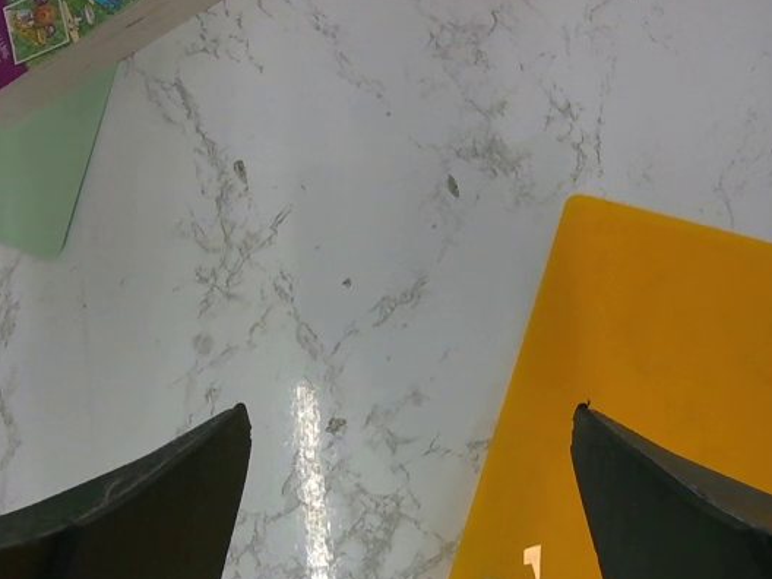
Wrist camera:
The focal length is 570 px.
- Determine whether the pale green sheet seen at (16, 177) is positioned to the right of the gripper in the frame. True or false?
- False
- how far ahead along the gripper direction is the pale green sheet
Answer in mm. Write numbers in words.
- Two hundred thirty-nine millimetres
